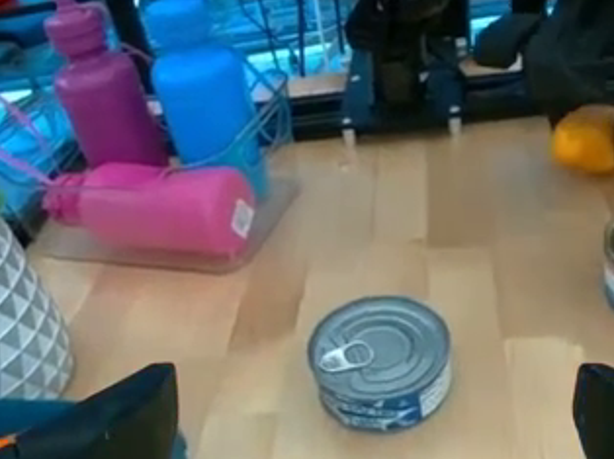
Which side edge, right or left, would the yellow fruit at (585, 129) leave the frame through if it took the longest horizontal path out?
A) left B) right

A) left

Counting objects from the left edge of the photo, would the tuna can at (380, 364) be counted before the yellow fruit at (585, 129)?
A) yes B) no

A) yes

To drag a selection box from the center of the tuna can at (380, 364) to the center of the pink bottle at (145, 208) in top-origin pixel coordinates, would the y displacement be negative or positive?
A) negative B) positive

A) negative

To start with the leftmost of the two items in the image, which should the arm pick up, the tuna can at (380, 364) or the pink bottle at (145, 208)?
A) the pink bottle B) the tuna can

A) the pink bottle

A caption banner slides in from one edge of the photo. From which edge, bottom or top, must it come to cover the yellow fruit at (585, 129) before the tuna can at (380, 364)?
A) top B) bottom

A) top

